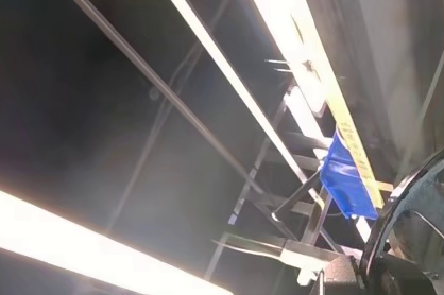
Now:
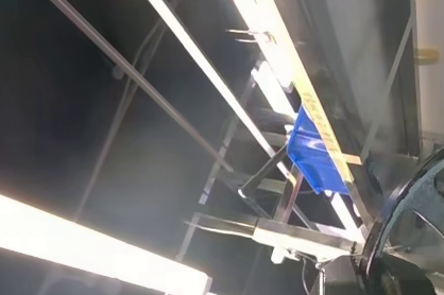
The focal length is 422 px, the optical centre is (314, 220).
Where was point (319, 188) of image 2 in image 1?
[349, 213]
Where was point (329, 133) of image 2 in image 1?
[364, 161]
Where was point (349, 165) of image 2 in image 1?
[382, 192]
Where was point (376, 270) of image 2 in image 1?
on the gripper
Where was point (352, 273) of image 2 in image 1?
on the gripper
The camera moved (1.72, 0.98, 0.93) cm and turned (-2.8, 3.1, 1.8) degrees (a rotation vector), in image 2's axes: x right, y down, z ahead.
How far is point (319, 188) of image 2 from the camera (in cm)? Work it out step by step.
Match in image 1: (349, 213)
Lens distortion: small
With the camera's turn undone = (349, 213) rotated by (2.8, -3.1, -1.8) degrees = (326, 192)
Disparity in x = 326 - 319 = 7 px, too small to triangulate
Depth by eye ≈ 95.8 cm
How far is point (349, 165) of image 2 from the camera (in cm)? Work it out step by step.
Match in image 1: (382, 192)
Lens distortion: small
With the camera's turn undone = (382, 192) rotated by (2.8, -3.1, -1.8) degrees = (358, 170)
Disparity in x = 358 - 349 = 9 px, too small to triangulate
Depth by eye ≈ 85.2 cm
